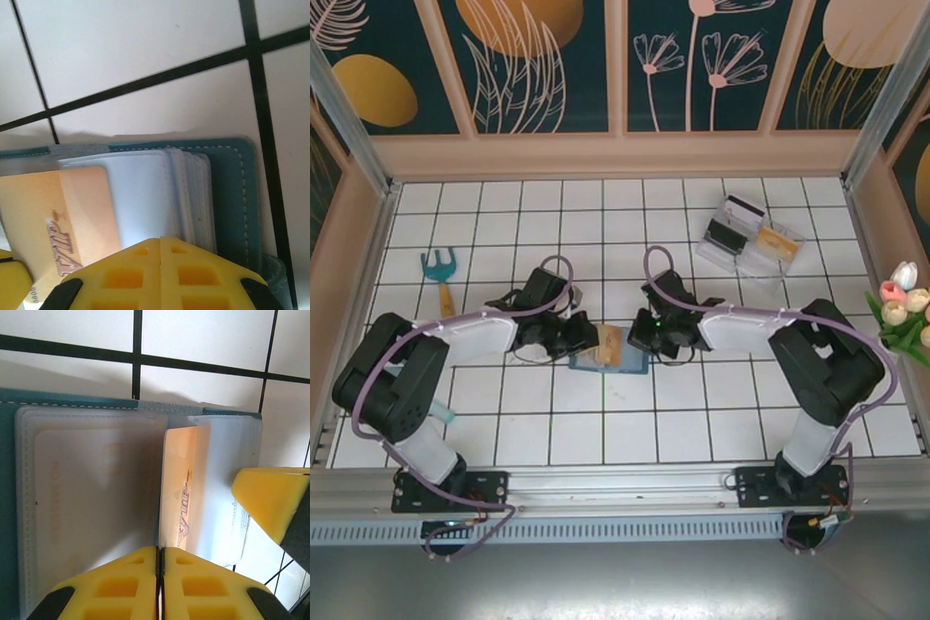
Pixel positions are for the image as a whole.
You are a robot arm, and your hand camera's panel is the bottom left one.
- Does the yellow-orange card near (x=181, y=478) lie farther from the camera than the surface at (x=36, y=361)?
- Yep
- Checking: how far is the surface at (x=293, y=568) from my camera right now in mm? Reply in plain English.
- Depth: 310 mm.
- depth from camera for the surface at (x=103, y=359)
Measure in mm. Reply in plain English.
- Its depth is about 92 mm.
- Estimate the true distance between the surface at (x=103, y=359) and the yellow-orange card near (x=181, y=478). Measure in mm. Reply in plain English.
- Roughly 54 mm.
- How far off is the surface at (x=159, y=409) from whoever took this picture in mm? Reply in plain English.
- 112 mm from the camera.
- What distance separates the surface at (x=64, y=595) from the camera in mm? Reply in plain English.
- I'd estimate 61 mm.
